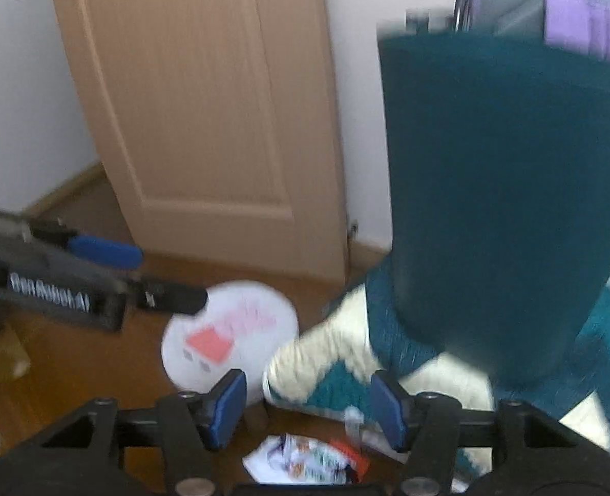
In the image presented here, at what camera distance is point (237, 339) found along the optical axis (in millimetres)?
686

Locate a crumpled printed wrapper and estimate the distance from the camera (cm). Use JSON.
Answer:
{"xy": [308, 460], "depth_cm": 58.6}

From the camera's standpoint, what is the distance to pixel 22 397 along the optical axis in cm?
81.9

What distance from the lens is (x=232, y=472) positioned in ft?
2.059

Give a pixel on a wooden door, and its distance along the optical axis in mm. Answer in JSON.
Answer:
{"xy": [200, 95], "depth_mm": 812}

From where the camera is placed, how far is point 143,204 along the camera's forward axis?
112.2 cm

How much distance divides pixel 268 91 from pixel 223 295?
17.22 inches

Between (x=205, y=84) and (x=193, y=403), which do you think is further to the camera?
(x=205, y=84)

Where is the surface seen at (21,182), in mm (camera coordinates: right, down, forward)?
(-1553, -407, 1660)

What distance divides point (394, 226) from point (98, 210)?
165.8 centimetres

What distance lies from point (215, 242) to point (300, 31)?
2.168ft

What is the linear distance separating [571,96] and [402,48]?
0.350 ft

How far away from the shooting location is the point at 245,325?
711 mm

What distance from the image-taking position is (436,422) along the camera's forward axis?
0.077 metres

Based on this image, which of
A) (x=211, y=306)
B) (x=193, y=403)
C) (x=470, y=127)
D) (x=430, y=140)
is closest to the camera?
(x=193, y=403)

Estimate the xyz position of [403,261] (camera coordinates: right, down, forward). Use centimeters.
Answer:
(8.9, 1.1, 33.8)

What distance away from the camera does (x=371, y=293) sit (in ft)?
1.424

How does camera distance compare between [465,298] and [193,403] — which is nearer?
[193,403]

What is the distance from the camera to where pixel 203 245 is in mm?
1134
